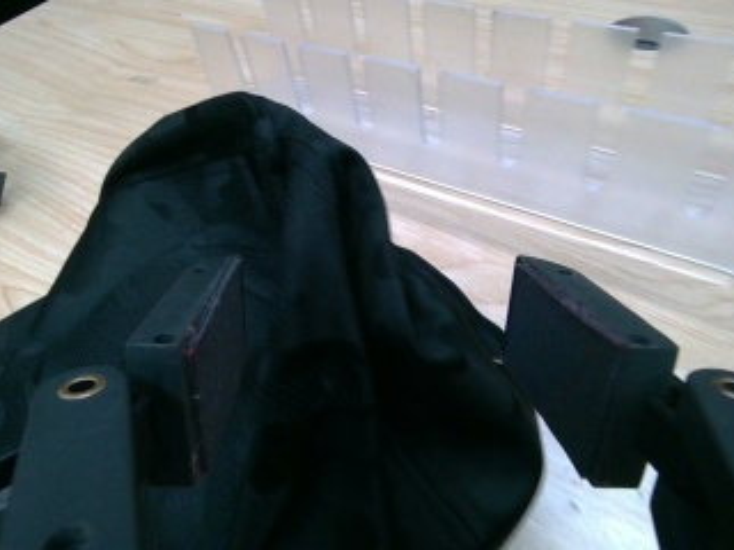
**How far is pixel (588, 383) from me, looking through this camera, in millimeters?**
I'd say 79 millimeters.

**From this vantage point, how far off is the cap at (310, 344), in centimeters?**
That's 12 centimeters.

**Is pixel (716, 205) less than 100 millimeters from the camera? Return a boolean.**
false

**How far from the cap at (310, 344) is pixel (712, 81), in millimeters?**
Somewhere around 227 millimeters.

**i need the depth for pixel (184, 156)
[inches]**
About 7 inches from the camera.

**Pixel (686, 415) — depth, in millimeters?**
Looks like 67 millimeters.

